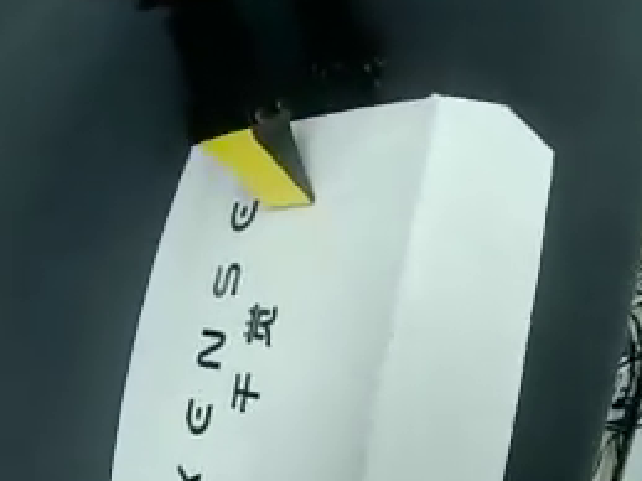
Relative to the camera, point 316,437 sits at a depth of 15.2 cm.
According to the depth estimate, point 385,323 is 15.0 cm from the camera.
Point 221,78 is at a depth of 32.5 cm.
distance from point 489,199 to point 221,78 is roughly 22.5 cm
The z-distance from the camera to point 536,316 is 23.6 cm.
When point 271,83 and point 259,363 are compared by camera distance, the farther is point 271,83.
